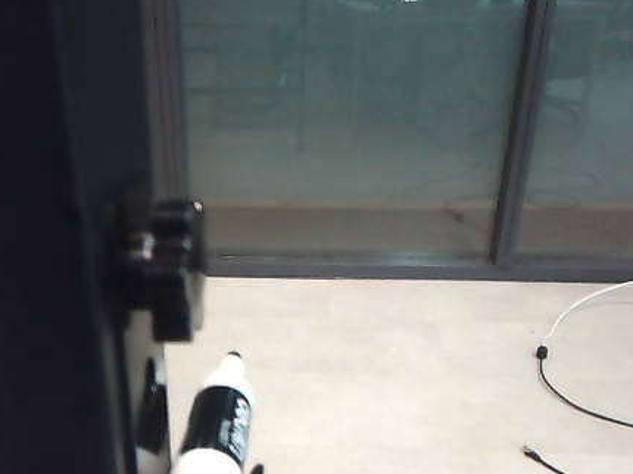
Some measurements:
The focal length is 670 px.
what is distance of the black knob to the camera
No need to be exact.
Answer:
10 centimetres.
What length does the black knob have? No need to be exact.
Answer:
Maybe 2 centimetres.
